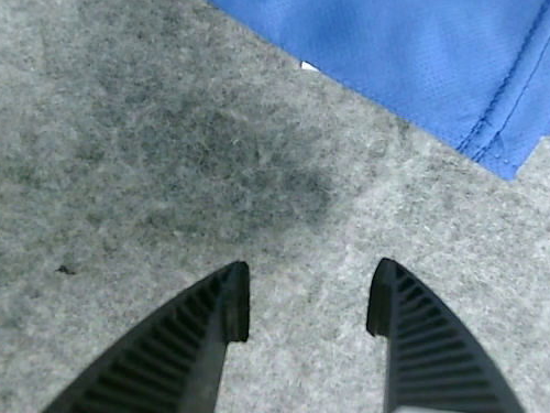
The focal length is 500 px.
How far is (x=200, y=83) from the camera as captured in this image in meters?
0.159

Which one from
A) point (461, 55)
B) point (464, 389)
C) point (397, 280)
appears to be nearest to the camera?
point (464, 389)

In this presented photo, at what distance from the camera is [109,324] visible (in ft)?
0.509

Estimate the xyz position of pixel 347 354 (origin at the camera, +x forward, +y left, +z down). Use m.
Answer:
(0.156, -0.022, 0.045)

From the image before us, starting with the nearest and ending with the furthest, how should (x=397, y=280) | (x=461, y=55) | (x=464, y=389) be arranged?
1. (x=464, y=389)
2. (x=397, y=280)
3. (x=461, y=55)

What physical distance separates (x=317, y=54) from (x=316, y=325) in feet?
0.276

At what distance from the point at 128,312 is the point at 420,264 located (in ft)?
0.300

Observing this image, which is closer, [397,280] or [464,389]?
[464,389]

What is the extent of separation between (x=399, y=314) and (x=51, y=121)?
119mm

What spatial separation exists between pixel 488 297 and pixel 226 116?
0.101 meters

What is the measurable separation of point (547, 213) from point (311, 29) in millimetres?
96

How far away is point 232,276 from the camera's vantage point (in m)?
0.120

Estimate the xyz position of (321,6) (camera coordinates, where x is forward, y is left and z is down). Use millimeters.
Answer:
(152, -15, -62)

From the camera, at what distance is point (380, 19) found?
15.2 centimetres

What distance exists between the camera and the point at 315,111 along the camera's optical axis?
0.159 metres

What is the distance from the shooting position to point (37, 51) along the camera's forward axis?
0.520ft

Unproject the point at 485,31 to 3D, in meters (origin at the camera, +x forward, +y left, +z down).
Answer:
(0.152, -0.066, -0.055)

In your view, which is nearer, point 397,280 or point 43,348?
point 397,280

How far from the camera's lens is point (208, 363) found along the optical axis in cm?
10.2

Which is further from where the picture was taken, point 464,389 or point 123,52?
point 123,52

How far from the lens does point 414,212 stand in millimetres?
158

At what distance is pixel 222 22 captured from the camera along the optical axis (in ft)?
0.526

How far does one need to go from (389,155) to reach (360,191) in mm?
15
